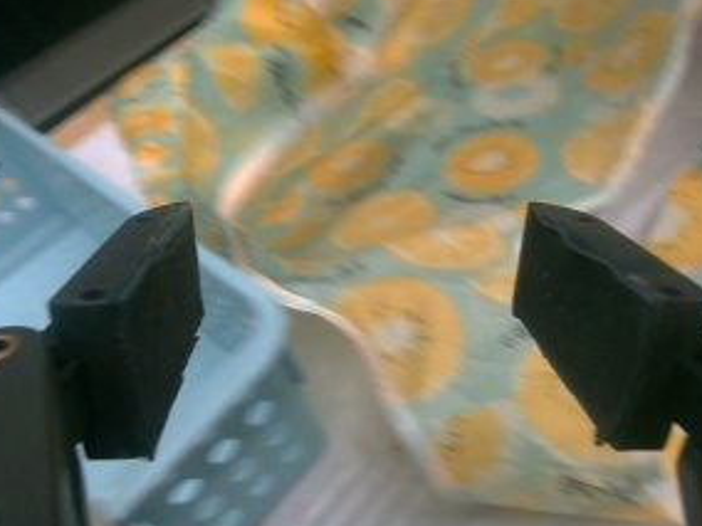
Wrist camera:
The distance from the camera to the spot at pixel (x=25, y=85) is 150 centimetres.
The distance from the camera to the spot at pixel (x=693, y=193) is 23 centimetres.
The distance from the camera to the spot at pixel (x=540, y=198) is 26 centimetres.
The distance from the camera to the spot at pixel (x=552, y=230) is 10 centimetres.
